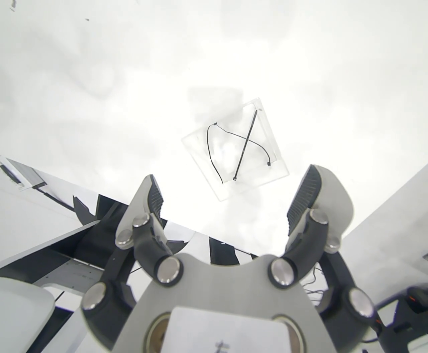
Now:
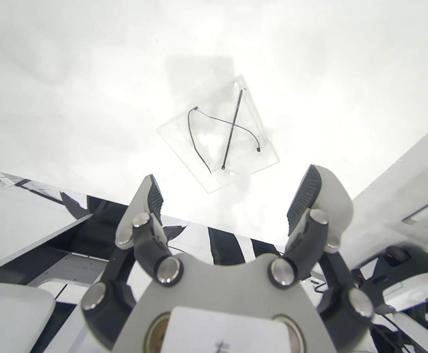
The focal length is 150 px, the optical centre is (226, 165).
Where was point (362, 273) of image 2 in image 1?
[380, 318]
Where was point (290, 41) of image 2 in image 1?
[300, 73]
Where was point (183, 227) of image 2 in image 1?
[186, 242]
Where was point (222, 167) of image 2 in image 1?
[234, 179]
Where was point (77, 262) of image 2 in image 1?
[77, 269]
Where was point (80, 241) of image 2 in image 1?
[83, 247]
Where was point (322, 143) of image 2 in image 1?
[330, 161]
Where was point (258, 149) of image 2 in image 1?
[268, 164]
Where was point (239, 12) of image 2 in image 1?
[258, 50]
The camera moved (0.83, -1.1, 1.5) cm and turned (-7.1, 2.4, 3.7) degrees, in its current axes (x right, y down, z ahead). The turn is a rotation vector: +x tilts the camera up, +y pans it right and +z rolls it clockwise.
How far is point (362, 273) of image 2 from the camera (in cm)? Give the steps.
Same point in image 1: (380, 318)
Lens distortion: small
Without the rotation = (380, 318) rotated by (7.1, -2.4, -3.7) degrees = (361, 271)
Shift in y = 271 - 273 = -2 px, too small to triangulate
Depth by eye ≈ 161.9 cm
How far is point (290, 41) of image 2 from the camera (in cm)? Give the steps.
Same point in image 1: (300, 73)
Lens distortion: small
Without the rotation = (300, 73) rotated by (7.1, -2.4, -3.7) degrees = (292, 42)
Shift in x = 292 - 290 = 2 px, too small to triangulate
Depth by eye ≈ 14.4 cm
